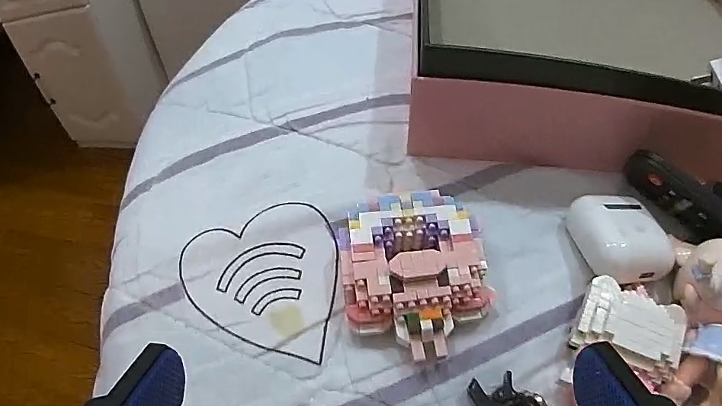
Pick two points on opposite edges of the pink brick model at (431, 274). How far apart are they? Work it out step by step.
Physical size: about 5.0 cm
Opposite edges: (343, 286), (486, 267)
Size in the image = sqrt((486 - 343)^2 + (286 - 267)^2) = 144 px
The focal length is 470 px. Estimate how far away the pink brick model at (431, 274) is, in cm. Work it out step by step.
Distance from the camera = focal length * physical size / size in the image = 470 * 5.0 / 144 = 16.3 cm
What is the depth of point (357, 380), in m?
0.154
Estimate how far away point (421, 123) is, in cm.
19.3
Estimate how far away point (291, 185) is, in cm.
19.8
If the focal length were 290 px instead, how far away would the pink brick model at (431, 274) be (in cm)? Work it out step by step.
Distance from the camera = focal length * physical size / size in the image = 290 * 5.0 / 144 = 10.1 cm
